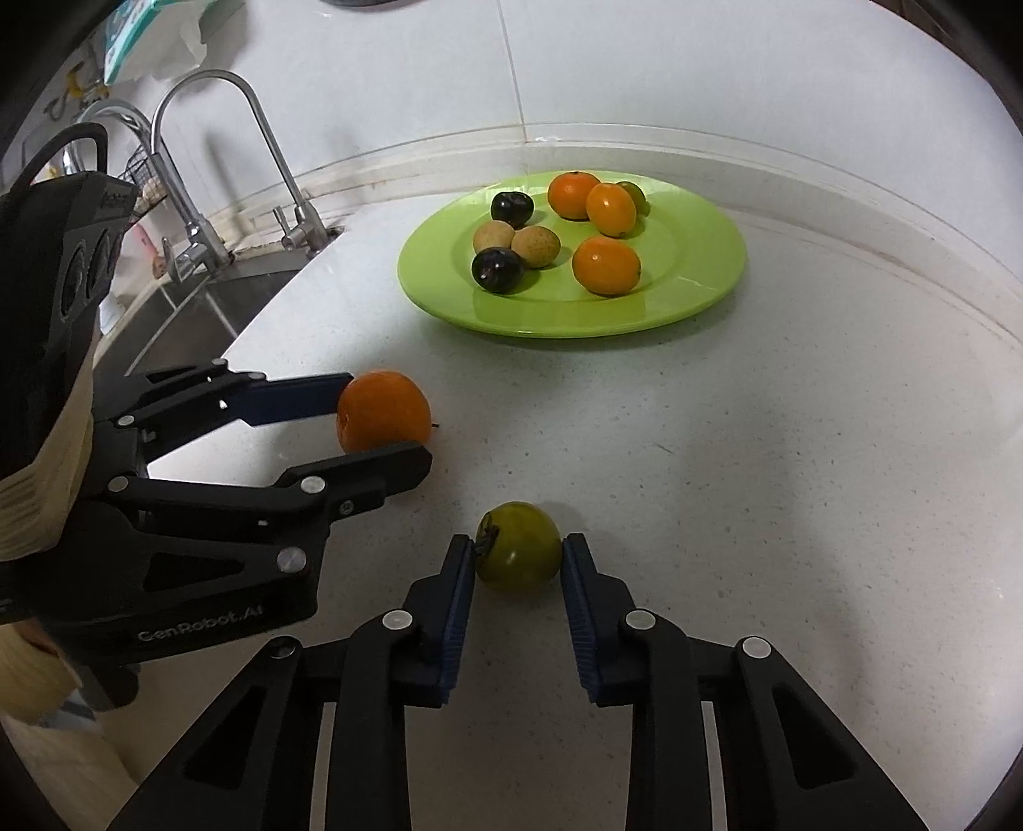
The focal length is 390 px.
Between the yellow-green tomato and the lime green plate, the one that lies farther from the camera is the lime green plate.
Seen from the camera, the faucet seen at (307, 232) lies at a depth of 0.33 metres.
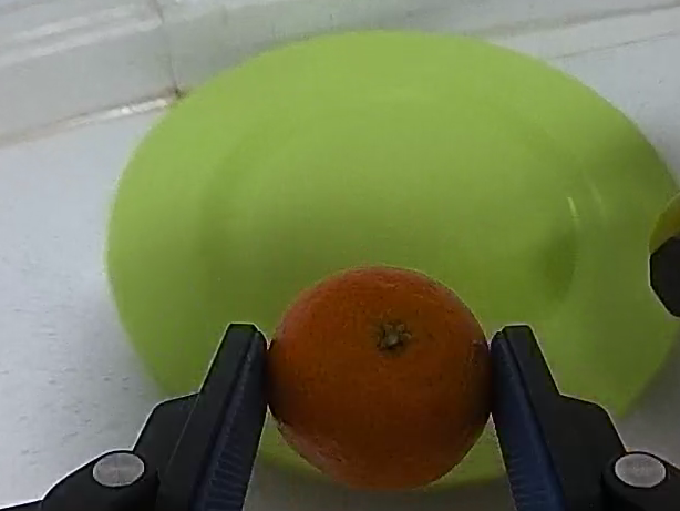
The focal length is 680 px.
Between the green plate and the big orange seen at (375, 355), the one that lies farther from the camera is the green plate.
